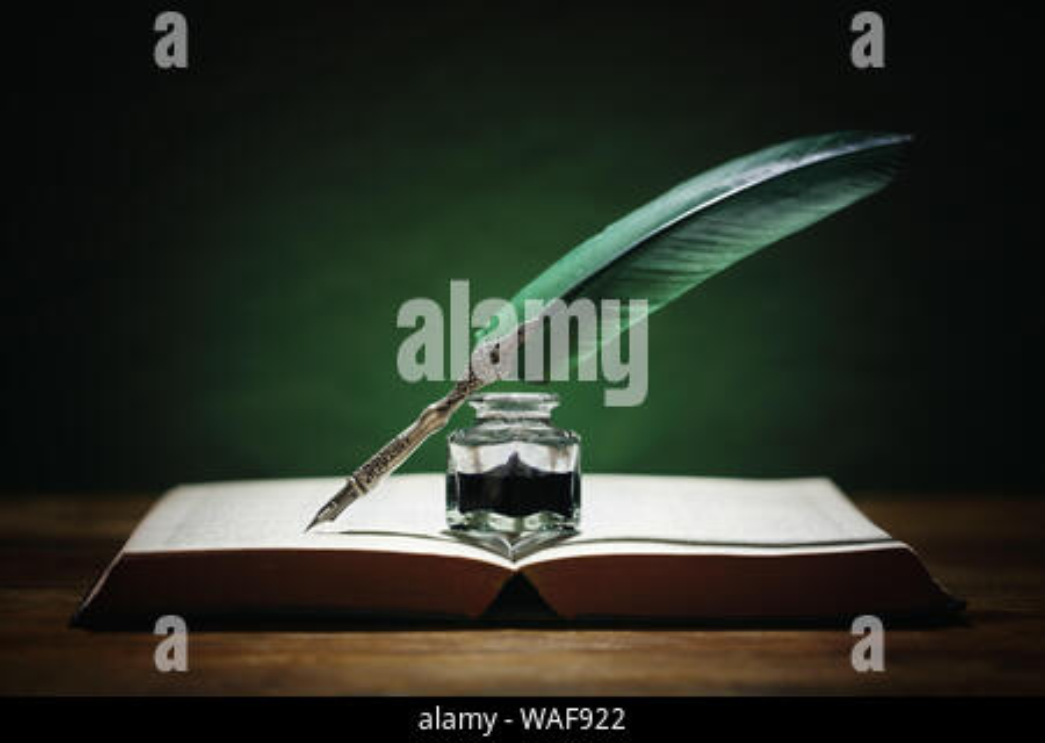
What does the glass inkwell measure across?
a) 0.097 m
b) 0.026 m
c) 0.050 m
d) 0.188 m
c)
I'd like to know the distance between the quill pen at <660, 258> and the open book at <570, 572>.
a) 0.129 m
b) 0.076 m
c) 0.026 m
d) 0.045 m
a)
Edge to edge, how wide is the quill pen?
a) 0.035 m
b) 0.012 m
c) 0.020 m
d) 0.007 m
a)
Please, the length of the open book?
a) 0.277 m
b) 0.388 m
a)
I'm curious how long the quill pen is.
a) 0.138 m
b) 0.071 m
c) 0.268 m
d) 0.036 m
c)
